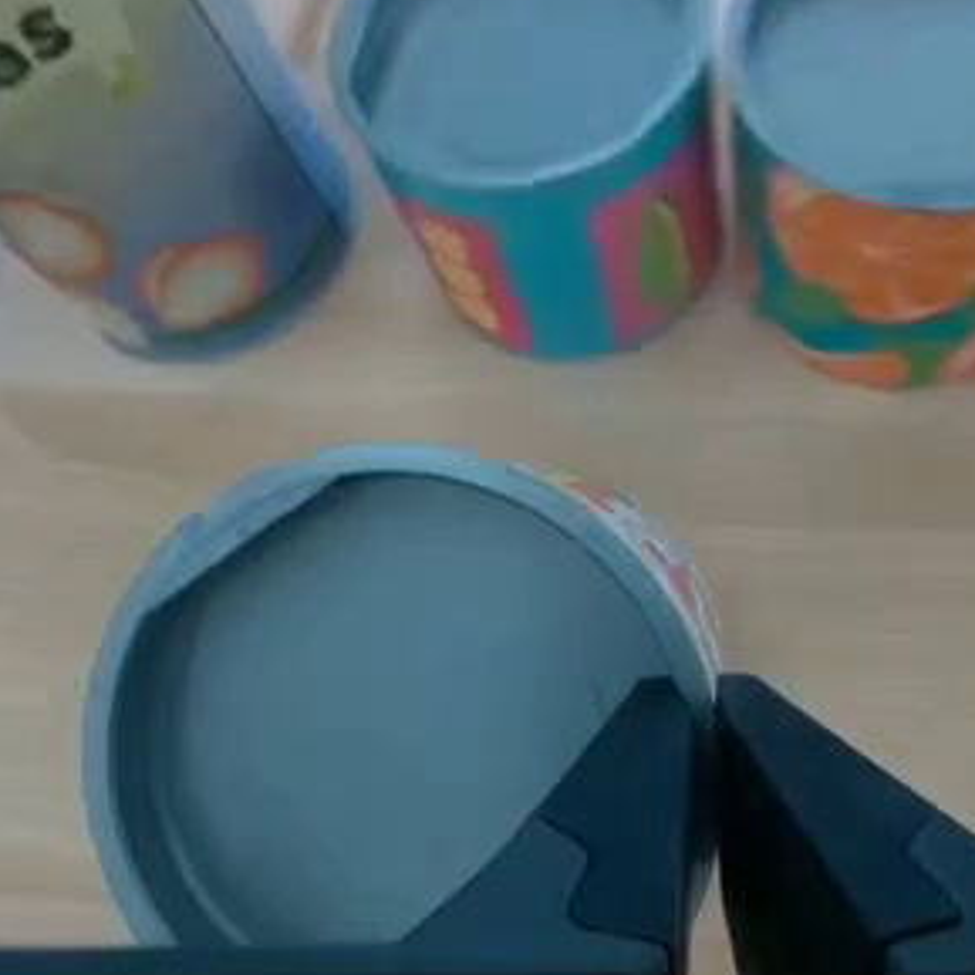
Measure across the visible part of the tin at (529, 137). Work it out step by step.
Actual span ≈ 5.5 cm
Edges: (365, 144), (709, 130)
Span in pixels = √((709 - 365)² + (144 - 130)²) = 344 px
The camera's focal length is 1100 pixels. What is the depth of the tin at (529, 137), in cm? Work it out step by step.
Depth = focal length × actual span / span in pixels = 1100 × 5.5 / 344 = 17.6 cm
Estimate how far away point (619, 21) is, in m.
0.180
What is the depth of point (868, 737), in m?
0.189
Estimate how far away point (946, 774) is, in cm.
18.6
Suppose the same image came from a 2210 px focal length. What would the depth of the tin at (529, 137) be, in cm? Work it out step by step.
Depth = focal length × actual span / span in pixels = 2210 × 5.5 / 344 = 35.3 cm
